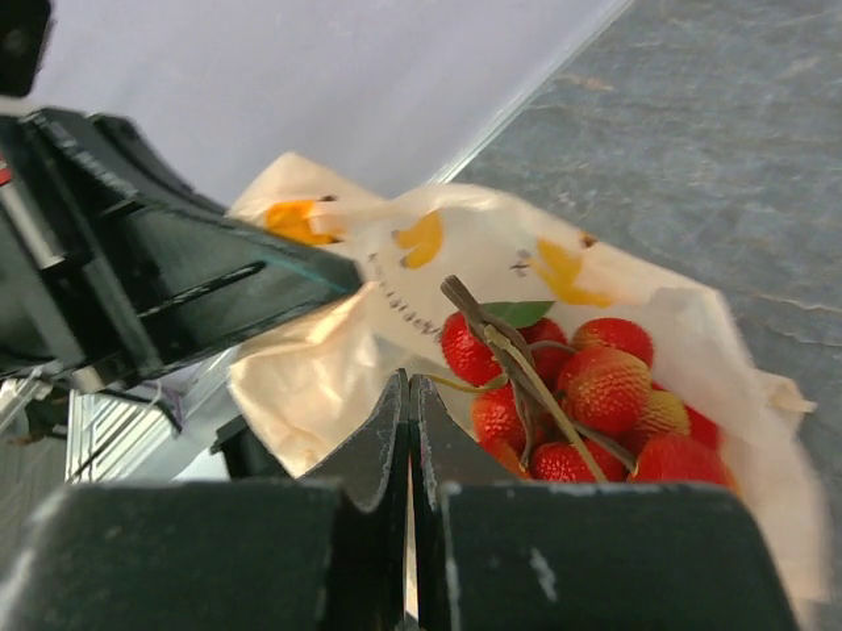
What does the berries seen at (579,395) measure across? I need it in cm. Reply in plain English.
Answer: About 3.2 centimeters, judging by the image.
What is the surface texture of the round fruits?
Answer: The fruits have a bumpy, finely pebbled skin.
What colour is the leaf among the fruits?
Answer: Green
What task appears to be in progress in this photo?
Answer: Grippers appear to be handling a paper bag that holds fruit.
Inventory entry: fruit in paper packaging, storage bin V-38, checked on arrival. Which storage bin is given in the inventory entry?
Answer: Bin V-38
